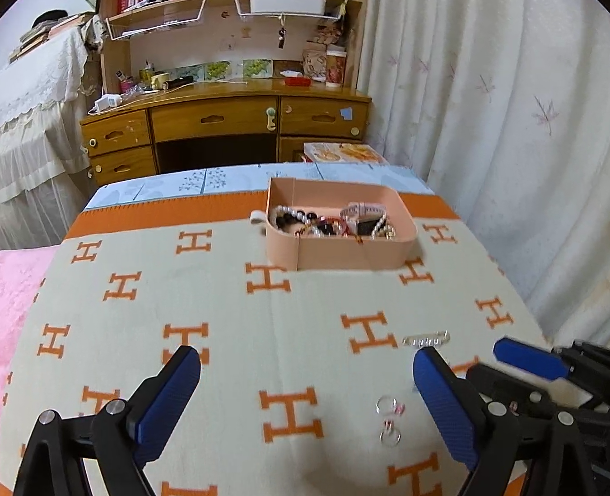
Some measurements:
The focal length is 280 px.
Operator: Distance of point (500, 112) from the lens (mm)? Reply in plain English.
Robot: From where the picture was taken, point (500, 112) is about 437 millimeters away.
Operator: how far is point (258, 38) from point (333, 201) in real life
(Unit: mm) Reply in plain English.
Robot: Taking depth into account, point (333, 201) and point (258, 38) are 1291 millimeters apart.
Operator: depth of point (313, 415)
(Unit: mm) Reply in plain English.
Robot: From the lens, point (313, 415) is about 188 millimeters away.
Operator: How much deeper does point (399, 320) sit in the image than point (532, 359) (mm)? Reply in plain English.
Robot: The difference in camera distance, point (399, 320) minus point (532, 359), is 141 millimeters.
